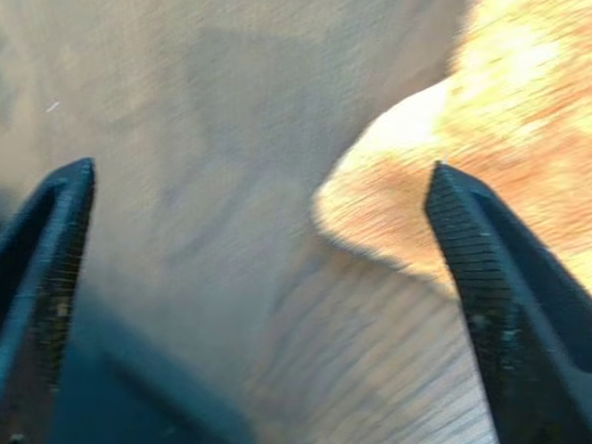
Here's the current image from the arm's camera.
- I'm checking: the point at column 498, row 143 further than 8cm from the camera?
= yes
- What's the straight distance from the point at column 498, row 143 over to the point at column 213, row 34, in cm?
= 10.0
- How far away from the viewer does the point at column 533, row 94 sit, in cm?
= 16.4
- What's the as-the-crow-flies distance from the point at column 533, row 94 to the point at column 290, row 412, in cm?
= 28.6
- Based on this photo, what's the distance between the point at column 431, row 31 and the point at column 382, row 151, in cm?
= 4.2
